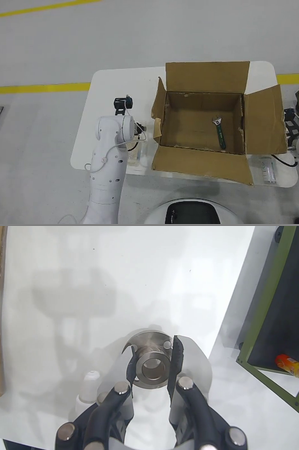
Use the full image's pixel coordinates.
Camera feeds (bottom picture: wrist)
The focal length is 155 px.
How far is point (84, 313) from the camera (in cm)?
14.4
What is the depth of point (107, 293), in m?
0.14
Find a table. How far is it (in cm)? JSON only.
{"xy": [116, 266], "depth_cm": 13.0}
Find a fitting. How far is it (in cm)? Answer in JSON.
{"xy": [151, 370], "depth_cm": 12.7}
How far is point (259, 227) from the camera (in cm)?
62.1
